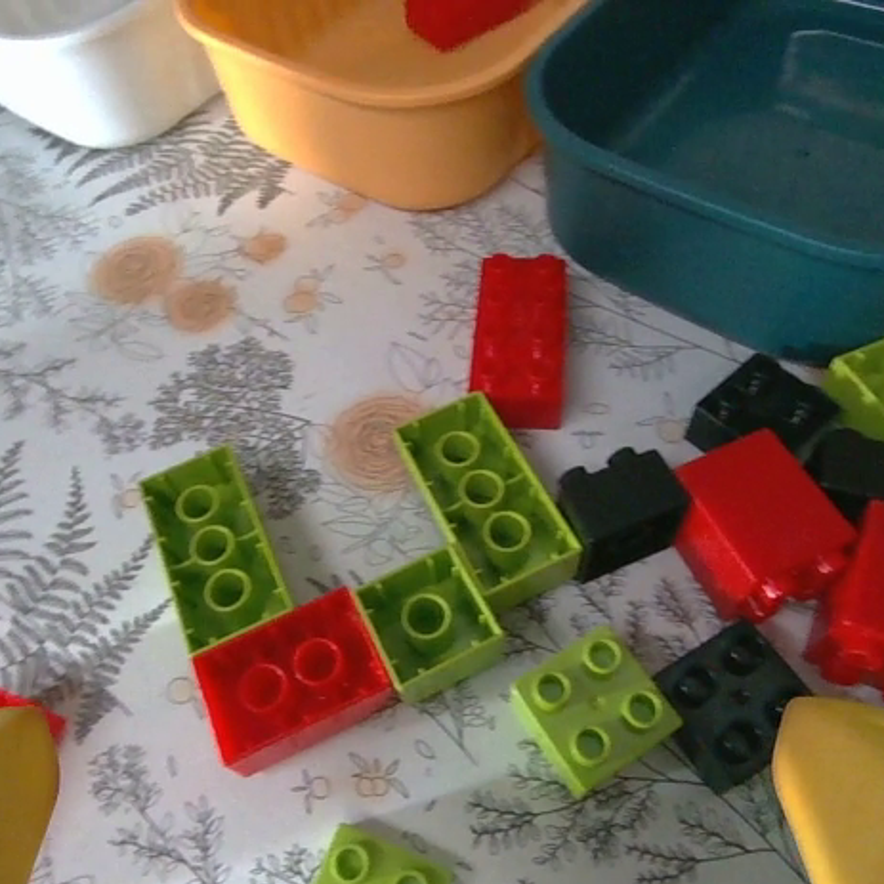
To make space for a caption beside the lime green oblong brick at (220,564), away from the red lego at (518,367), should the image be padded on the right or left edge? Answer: left
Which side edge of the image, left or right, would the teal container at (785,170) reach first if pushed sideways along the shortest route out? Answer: right
